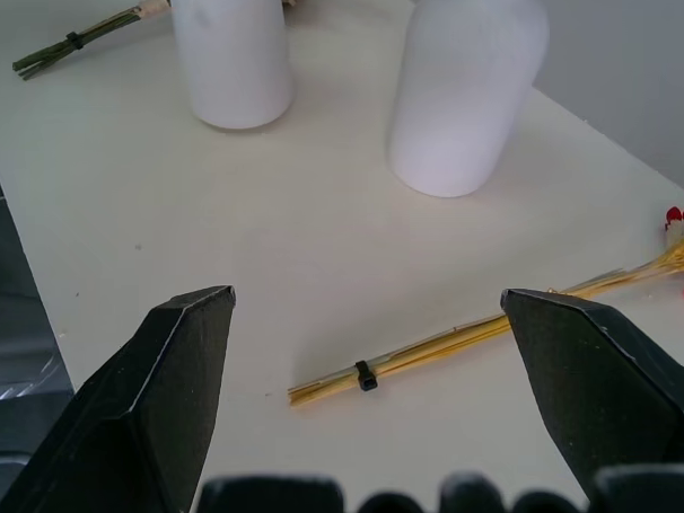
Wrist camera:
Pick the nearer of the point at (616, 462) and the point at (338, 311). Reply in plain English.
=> The point at (616, 462) is nearer the lens.
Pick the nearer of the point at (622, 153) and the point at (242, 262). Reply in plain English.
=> The point at (242, 262) is nearer the lens.
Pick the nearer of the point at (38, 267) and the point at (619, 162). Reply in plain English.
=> The point at (38, 267) is nearer the lens.
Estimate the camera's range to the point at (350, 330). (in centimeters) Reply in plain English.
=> I'd say 24.2 cm.
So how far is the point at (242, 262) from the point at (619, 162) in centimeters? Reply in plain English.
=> ~29.3 cm
